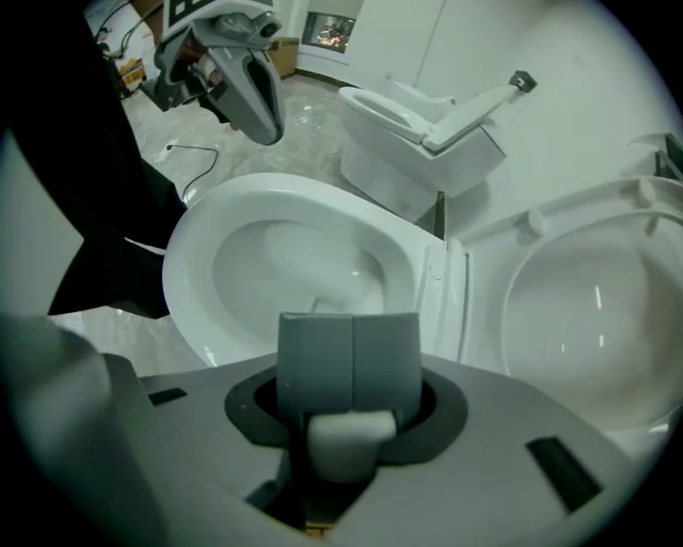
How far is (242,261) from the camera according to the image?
31.0 centimetres

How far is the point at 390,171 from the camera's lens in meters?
0.718

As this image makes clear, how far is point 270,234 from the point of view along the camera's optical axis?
339 mm

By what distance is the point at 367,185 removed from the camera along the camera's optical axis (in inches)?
33.07

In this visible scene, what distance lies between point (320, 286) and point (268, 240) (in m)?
0.181

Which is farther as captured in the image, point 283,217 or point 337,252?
point 337,252

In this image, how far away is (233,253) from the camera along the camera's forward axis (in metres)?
0.287

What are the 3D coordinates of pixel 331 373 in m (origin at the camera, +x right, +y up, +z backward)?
(-0.005, -0.040, -0.055)

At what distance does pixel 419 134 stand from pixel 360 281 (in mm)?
628

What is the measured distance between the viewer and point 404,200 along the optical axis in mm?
827

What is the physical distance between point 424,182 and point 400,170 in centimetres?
12.6

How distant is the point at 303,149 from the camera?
2.822 ft

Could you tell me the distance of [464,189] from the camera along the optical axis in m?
0.565

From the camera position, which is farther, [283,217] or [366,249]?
[366,249]

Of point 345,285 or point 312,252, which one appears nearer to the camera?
point 312,252

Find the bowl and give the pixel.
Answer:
(192, 267)

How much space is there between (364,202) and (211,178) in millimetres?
868

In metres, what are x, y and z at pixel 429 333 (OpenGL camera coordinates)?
(0.140, -0.107, -0.234)
